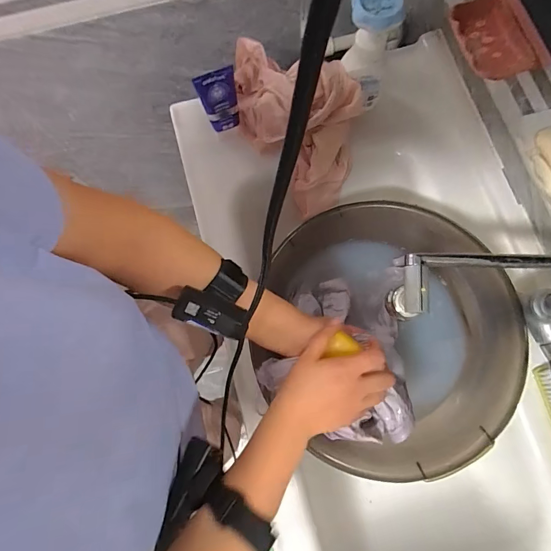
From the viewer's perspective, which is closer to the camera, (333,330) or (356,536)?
(333,330)

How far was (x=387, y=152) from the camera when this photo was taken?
2.063 feet

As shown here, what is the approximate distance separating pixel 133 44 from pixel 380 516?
0.972m

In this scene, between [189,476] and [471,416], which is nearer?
[189,476]

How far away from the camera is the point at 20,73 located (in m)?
0.707

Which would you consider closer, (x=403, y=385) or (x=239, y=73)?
(x=403, y=385)

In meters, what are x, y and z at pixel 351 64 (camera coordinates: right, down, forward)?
(0.124, -0.342, 0.574)

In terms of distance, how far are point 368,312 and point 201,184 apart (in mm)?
394

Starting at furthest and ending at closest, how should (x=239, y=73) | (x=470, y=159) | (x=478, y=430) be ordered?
(x=470, y=159), (x=239, y=73), (x=478, y=430)

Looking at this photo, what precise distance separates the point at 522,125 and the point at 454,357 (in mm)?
355

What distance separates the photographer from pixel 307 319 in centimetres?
43.0

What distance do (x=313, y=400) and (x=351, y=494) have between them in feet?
1.233

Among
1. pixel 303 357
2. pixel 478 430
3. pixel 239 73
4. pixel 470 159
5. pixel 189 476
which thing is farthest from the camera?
pixel 470 159

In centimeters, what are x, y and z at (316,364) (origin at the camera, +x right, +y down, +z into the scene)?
(4.5, 9.6, 39.5)

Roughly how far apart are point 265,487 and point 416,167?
0.565 metres

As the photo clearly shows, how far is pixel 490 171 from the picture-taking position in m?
0.654

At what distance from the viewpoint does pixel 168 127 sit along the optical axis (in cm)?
93.8

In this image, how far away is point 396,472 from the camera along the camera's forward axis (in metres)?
0.455

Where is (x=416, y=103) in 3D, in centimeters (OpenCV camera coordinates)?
(27.8, -33.7, 69.3)

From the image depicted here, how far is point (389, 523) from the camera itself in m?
0.602

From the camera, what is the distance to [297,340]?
423mm

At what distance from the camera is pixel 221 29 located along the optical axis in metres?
0.719

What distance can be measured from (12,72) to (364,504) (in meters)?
1.021
